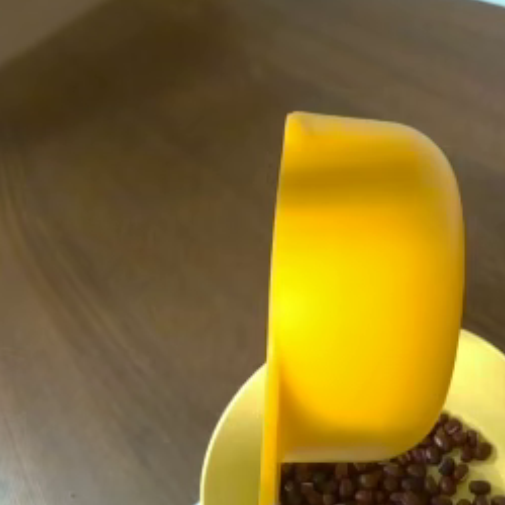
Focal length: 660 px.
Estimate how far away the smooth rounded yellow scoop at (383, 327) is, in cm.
10.6
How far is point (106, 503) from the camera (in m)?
0.35
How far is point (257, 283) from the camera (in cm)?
41.8
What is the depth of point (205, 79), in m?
0.62
